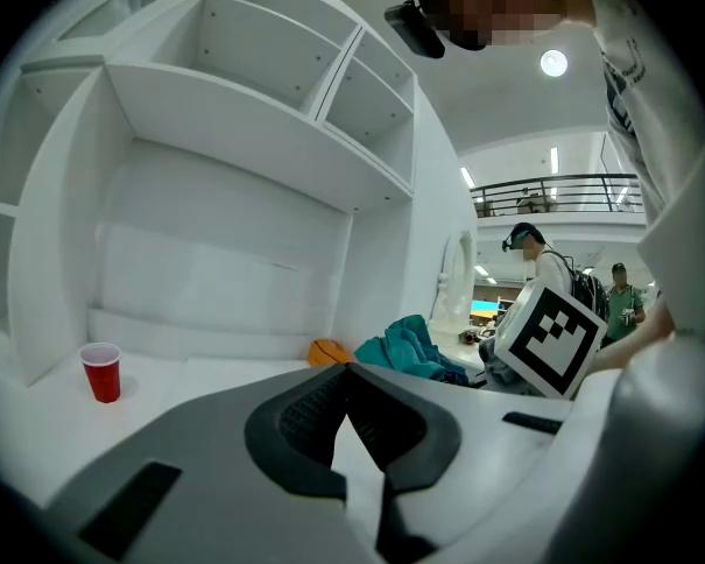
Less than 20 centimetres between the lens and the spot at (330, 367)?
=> yes
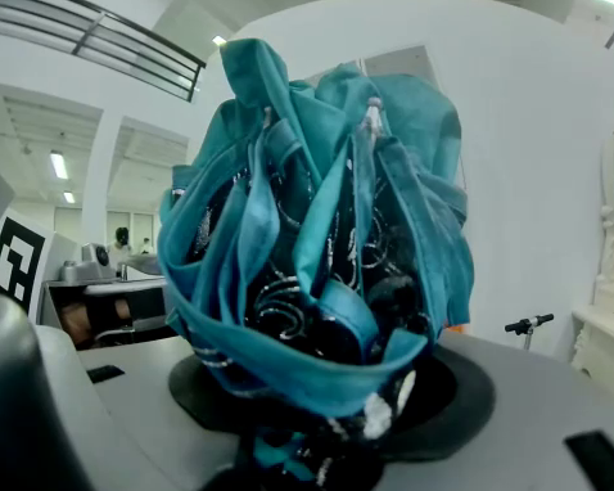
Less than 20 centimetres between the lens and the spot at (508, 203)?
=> no
